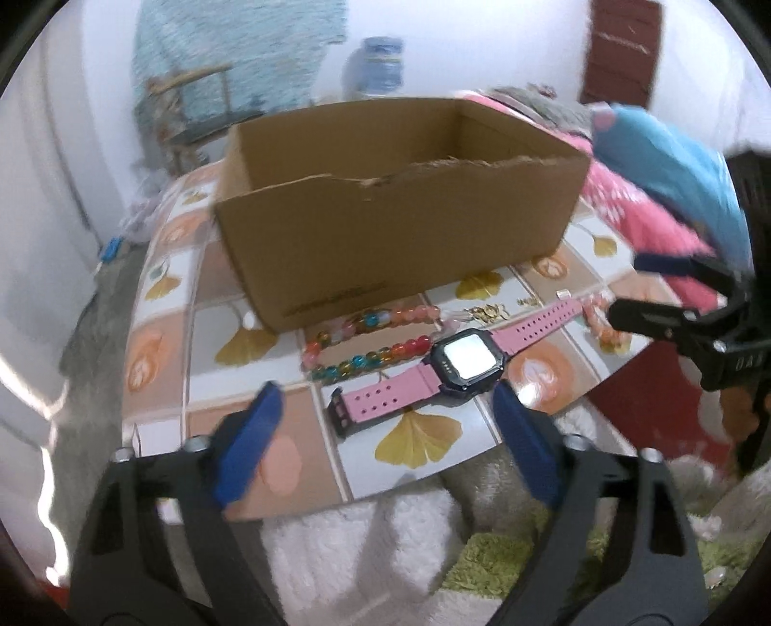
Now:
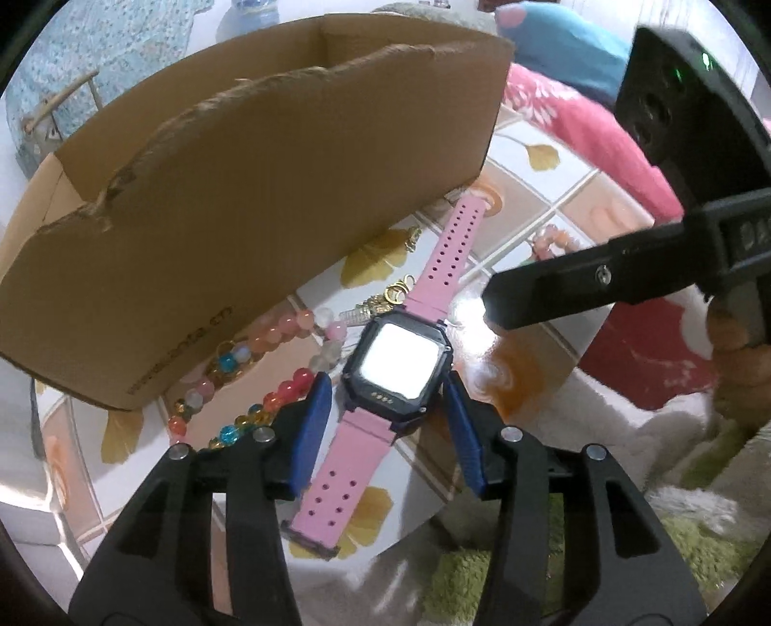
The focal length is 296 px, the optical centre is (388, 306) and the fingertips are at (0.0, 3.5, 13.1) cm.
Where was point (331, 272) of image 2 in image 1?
[450, 287]
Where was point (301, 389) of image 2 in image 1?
[421, 348]
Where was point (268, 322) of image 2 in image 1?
[404, 305]
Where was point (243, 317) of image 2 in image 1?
[389, 295]
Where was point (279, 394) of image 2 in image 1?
[405, 346]
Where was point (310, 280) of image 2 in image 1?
[435, 287]
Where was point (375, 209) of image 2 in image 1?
[487, 255]
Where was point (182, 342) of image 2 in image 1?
[344, 291]
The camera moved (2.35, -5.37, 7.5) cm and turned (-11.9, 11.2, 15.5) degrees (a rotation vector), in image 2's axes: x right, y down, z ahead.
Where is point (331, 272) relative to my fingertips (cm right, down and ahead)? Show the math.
Same point in image 1: (450, 287)
Lens distortion: small
With the camera's turn undone = (450, 287) rotated by (11.9, -11.2, -15.5) degrees = (377, 216)
Shift in y = 216 - 272 = -56 px
Pixels from centre = 216 - 306 = -90 px
Depth = (focal length * move down - pixels from centre * move ahead) / shift = (296 * (-5.37) - (-90) * 7.5) / (-56) = (-1589.52 - (-675)) / (-56) = -914.52 / (-56) = 16.3 cm
Right of the camera = (x - centre x) * depth / focal length = (331 - 388) * 16.3 / 296 = -3.1 cm
Down from the camera = (y - centre y) * depth / focal length = (272 - 306) * 16.3 / 296 = -1.9 cm
Offset = (right, down, depth) - fingertips = (-3.1, -1.9, 16.3) - (0.0, 3.5, 13.1) = (-3.1, -5.4, 3.2) cm
If I closed now, would that point be between the fingertips? no
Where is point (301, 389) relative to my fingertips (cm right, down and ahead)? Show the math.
Same point in image 1: (421, 348)
Lens distortion: small
With the camera's turn undone = (421, 348) rotated by (11.9, -11.2, -15.5) degrees = (365, 284)
Shift in y = 284 - 389 = -105 px
Pixels from centre = 284 - 306 = -22 px
Depth = (focal length * move down - pixels from centre * move ahead) / shift = (296 * (-5.37) - (-22) * 7.5) / (-105) = (-1589.52 - (-165)) / (-105) = -1424.52 / (-105) = 13.6 cm
Right of the camera: about -4.2 cm
Down from the camera: about 4.0 cm
Offset = (right, down, depth) - fingertips = (-4.2, 4.0, 13.6) - (0.0, 3.5, 13.1) = (-4.2, 0.5, 0.5) cm
If I closed now, would that point be between the fingertips? maybe
